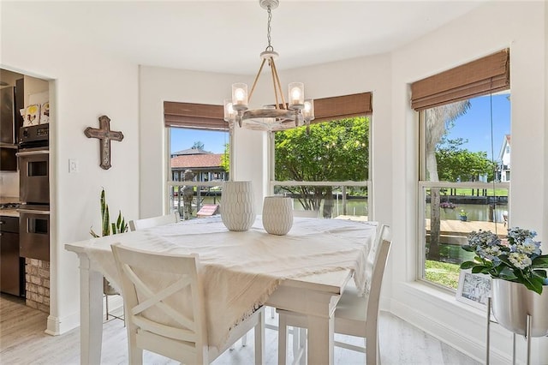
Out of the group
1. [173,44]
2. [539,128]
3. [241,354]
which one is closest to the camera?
[539,128]

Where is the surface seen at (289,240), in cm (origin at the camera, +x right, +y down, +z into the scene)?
(8, 31, 166)

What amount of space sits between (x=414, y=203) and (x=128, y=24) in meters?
2.76

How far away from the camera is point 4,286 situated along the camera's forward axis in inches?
124

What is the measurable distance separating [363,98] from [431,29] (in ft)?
2.53

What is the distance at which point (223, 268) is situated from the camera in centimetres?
119

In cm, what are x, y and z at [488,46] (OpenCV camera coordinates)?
(145, -92, 212)

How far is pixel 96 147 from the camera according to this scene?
2.84 metres

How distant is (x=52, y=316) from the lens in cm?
251

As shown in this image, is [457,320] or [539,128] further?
[457,320]

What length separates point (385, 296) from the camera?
9.57 ft

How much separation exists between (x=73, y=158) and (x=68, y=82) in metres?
0.63

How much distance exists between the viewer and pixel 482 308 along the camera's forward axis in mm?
2225

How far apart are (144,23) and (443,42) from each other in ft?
7.51

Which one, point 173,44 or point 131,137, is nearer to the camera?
point 173,44

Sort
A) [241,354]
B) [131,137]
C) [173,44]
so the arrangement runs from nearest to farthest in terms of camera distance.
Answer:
[241,354] < [173,44] < [131,137]

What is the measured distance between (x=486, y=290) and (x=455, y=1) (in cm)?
201

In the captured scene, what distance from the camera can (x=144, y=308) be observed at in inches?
50.0

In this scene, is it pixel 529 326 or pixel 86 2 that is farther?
pixel 86 2

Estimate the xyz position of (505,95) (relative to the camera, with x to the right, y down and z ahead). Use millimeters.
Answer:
(1600, -600, 2168)

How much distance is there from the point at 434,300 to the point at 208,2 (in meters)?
2.76

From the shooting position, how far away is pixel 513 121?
77.9 inches

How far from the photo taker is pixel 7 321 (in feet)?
8.68
